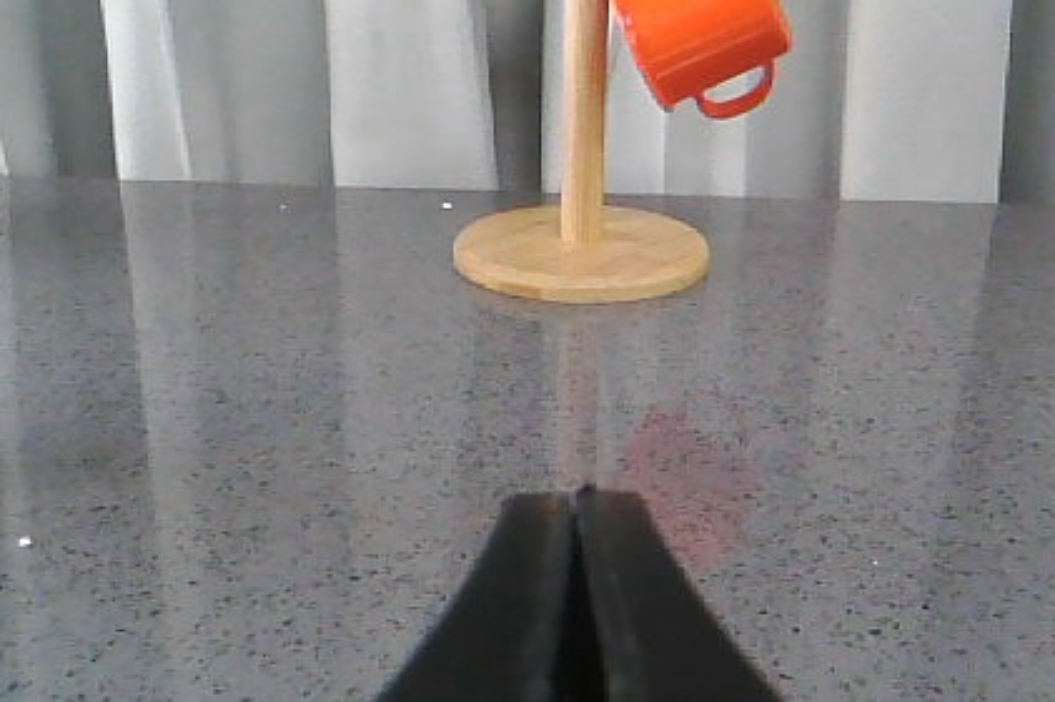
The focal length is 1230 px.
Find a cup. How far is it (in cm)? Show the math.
Location: (702, 13)
Edge pixels: (636, 57), (781, 1)
Size in pixels = √((781 - 636)² + (57 - 1)²) = 155 px
True size ≈ 7.0 cm
Distance from the camera = focal length × true size / size in pixels = 1230 × 7.0 / 155 = 55.5 cm
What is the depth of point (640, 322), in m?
0.555
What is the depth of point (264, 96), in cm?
78.6
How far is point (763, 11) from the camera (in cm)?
55.7
